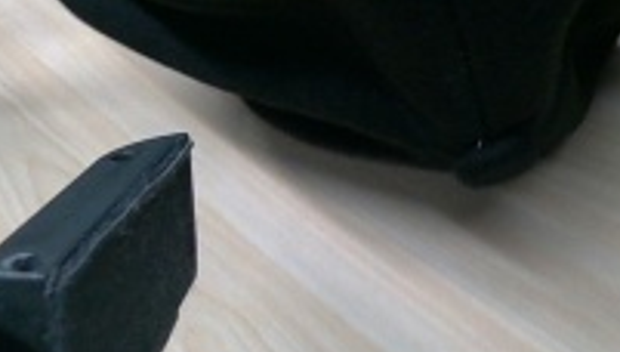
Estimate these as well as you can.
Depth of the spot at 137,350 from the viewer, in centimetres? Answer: 8.6 centimetres
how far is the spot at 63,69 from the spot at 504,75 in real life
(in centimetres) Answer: 29.3 centimetres
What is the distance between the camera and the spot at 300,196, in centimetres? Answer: 25.5 centimetres
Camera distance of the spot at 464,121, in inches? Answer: 6.0 inches
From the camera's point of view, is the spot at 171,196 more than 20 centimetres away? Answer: no
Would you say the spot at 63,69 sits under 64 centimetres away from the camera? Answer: yes
